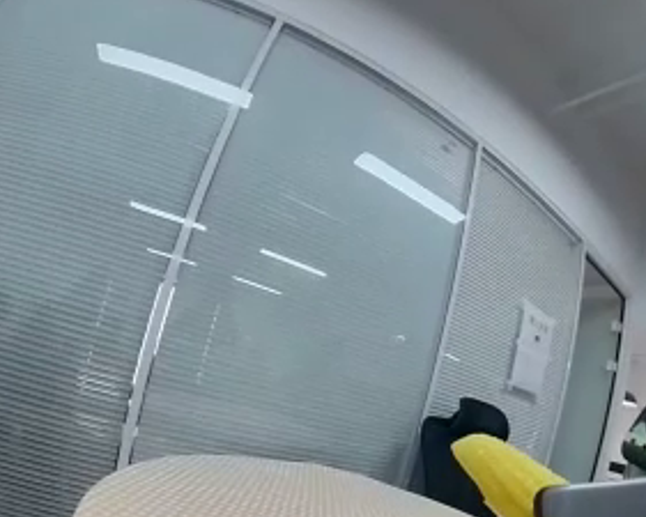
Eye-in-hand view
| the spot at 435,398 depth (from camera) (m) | 1.36 |
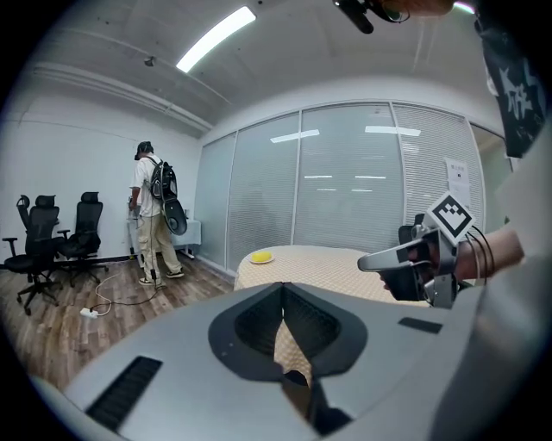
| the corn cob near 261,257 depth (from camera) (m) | 0.66 |
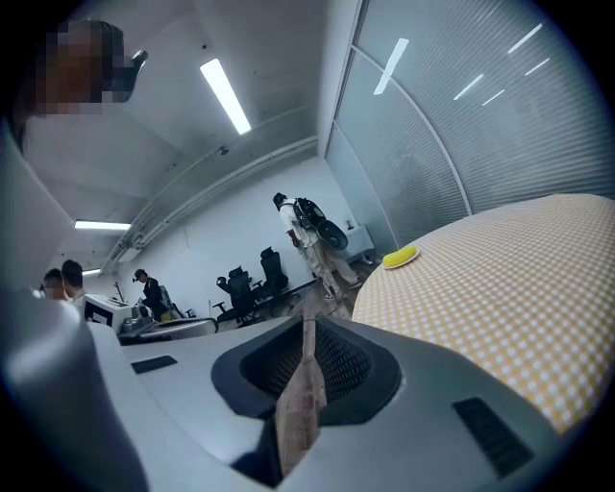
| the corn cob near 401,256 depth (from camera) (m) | 0.52 |
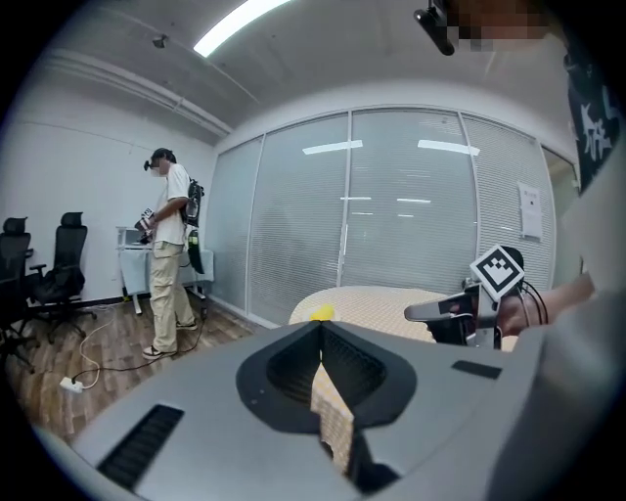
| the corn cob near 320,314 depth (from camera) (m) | 0.44 |
